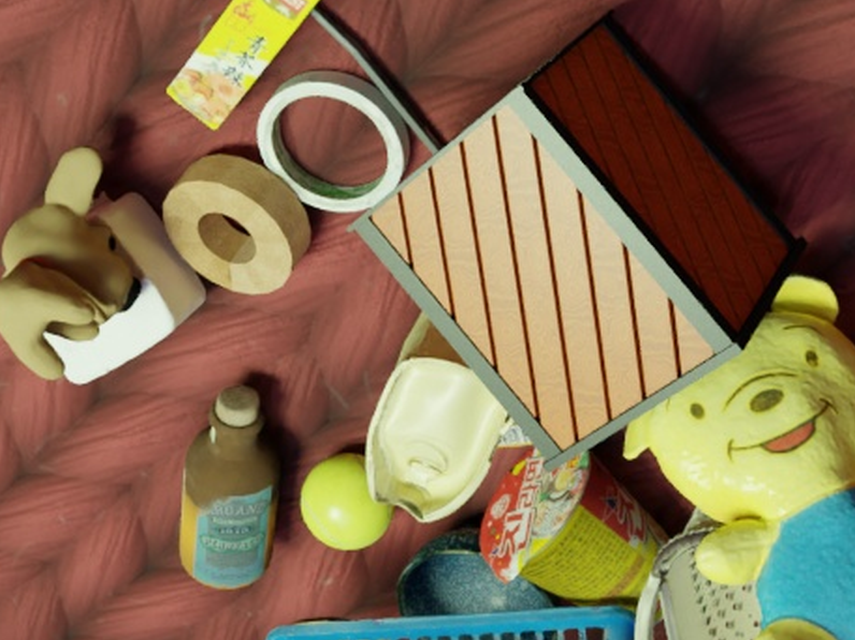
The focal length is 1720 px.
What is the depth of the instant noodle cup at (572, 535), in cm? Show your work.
Edge pixels: (479, 531), (664, 532)
Real size ≈ 12.1 cm
Size in the image = √((664 − 479)² + (532 − 531)²) = 185 px
Distance = focal length × real size / size in the image = 1720 × 12.1 / 185 = 112.5 cm
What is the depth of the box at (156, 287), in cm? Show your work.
Edge pixels: (45, 340), (177, 251)
Real size ≈ 10.8 cm
Size in the image = √((177 − 45)² + (340 − 251)²) = 159 px
Distance = focal length × real size / size in the image = 1720 × 10.8 / 159 = 116.8 cm
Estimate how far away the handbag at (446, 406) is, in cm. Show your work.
Edge pixels: (452, 347), (373, 497)
Real size ≈ 10.6 cm
Size in the image = √((452 − 373)² + (497 − 347)²) = 170 px
Distance = focal length × real size / size in the image = 1720 × 10.6 / 170 = 107.2 cm
